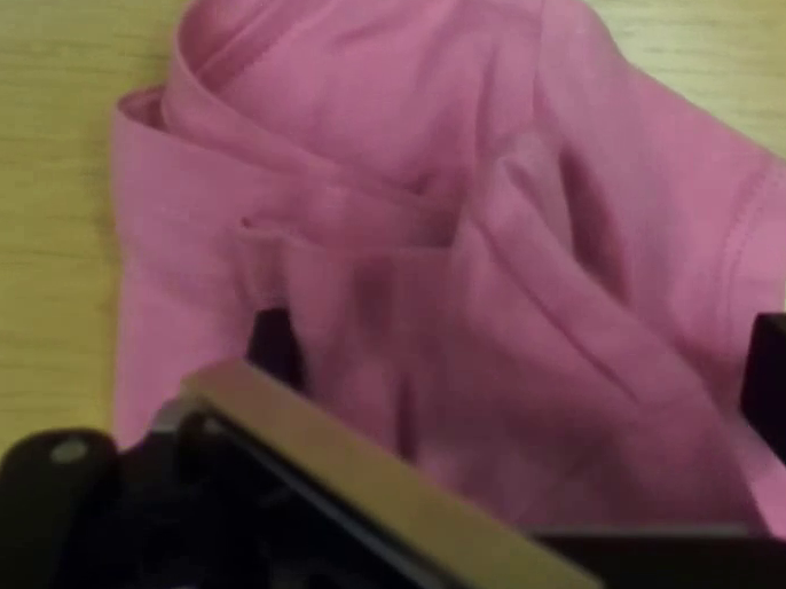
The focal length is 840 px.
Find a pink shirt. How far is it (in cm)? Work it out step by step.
Location: (411, 169)
Opposite edges: (113, 171), (783, 298)
Apparent span = √((783 - 113)² + (298 - 171)²) = 682 px
Real span ≈ 14.8 cm
Distance from the camera = focal length · real span / apparent span = 840 · 14.8 / 682 = 18.2 cm
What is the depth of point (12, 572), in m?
0.08
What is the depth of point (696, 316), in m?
0.18
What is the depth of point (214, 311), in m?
0.17
